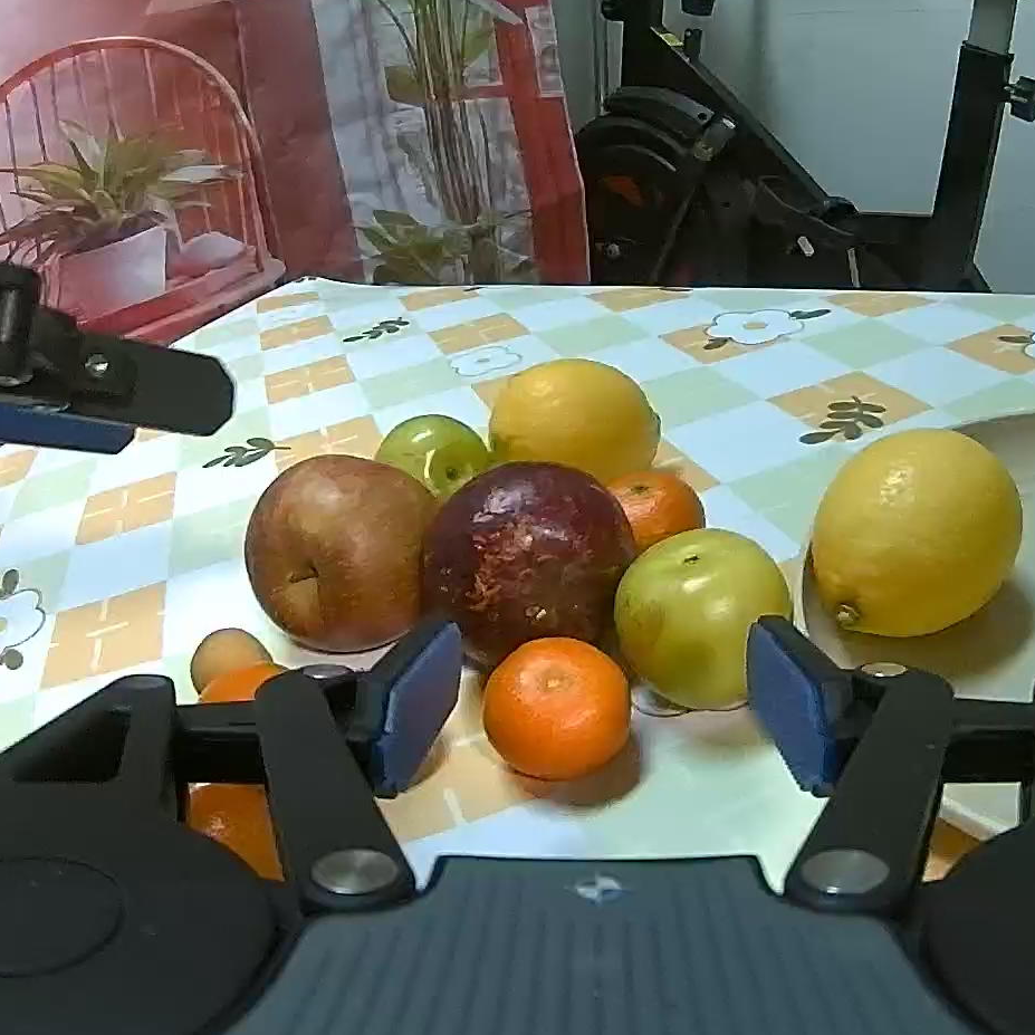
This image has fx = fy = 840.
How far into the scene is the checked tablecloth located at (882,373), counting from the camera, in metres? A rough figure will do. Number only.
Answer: 0.39
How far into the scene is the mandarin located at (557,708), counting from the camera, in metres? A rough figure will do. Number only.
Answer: 0.19
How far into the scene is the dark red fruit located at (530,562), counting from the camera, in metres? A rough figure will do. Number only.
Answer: 0.21
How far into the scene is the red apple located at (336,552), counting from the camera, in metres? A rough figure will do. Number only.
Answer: 0.23
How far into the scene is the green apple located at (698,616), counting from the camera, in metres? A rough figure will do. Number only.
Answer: 0.20
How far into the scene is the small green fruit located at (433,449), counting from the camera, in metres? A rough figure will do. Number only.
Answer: 0.30
